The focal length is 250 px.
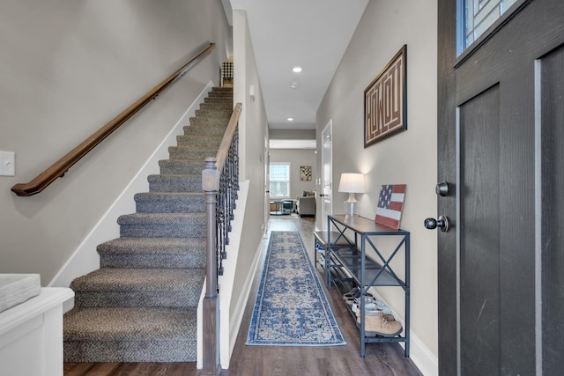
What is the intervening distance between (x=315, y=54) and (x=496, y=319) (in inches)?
143

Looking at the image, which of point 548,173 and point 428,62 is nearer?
point 548,173

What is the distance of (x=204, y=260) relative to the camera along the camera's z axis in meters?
1.90

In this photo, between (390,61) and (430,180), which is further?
(390,61)

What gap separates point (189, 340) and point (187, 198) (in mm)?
1190

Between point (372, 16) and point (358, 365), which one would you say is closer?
point (358, 365)

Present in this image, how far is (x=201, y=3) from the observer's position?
406 cm

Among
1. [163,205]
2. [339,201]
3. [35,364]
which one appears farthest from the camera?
[339,201]

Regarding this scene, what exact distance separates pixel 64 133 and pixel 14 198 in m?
0.50

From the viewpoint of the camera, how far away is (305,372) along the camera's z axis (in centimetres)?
149

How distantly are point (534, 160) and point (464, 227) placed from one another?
13.3 inches

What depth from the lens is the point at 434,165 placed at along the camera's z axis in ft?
4.74

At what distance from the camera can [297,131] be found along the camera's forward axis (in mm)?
8109

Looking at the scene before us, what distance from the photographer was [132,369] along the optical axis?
1.46 m

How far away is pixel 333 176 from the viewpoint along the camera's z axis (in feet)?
13.9

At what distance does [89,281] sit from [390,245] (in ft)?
7.11

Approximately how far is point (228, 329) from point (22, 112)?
170cm

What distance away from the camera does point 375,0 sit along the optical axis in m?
2.33

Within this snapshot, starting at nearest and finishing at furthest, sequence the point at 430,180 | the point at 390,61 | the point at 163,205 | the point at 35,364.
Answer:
the point at 35,364
the point at 430,180
the point at 390,61
the point at 163,205

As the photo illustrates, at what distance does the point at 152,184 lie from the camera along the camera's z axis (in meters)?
2.59

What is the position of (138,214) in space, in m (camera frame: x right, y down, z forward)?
(-1.27, 0.23, 2.26)

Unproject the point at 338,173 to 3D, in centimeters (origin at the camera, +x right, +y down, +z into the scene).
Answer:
(87, -23, 388)

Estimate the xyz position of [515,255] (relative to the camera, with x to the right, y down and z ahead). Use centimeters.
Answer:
(60, 17, 65)
